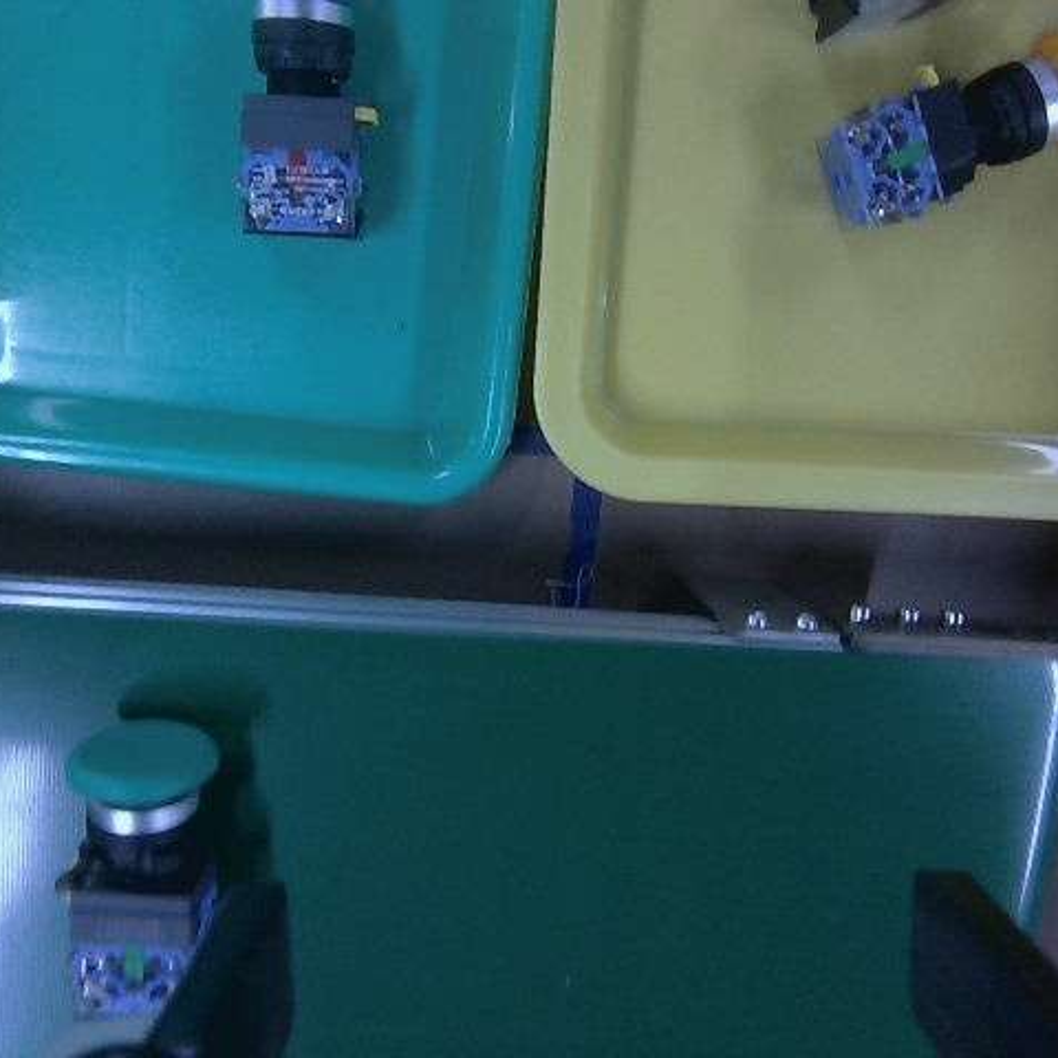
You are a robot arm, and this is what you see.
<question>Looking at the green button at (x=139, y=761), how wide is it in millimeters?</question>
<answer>24</answer>
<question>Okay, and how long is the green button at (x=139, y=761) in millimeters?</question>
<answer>38</answer>
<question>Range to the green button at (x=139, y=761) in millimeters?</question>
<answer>275</answer>
